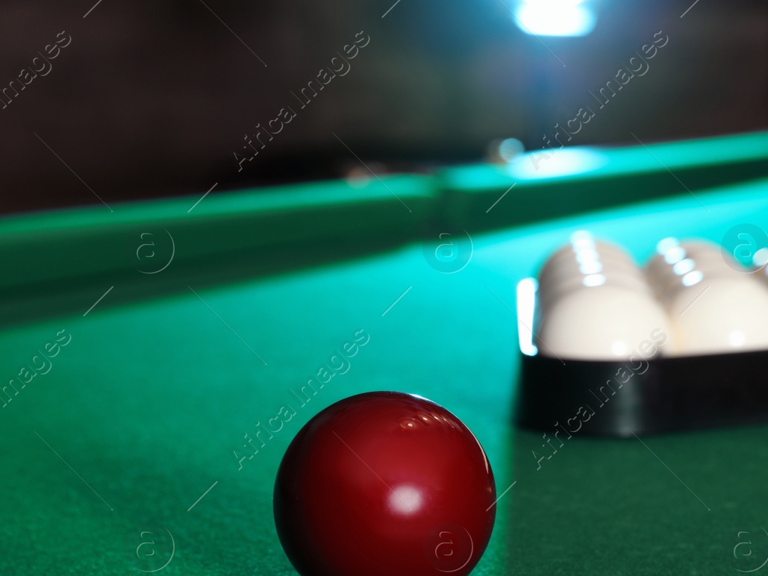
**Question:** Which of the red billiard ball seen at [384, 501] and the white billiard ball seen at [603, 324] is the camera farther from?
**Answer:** The white billiard ball

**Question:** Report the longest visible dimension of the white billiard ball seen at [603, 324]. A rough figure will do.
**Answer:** 6 cm

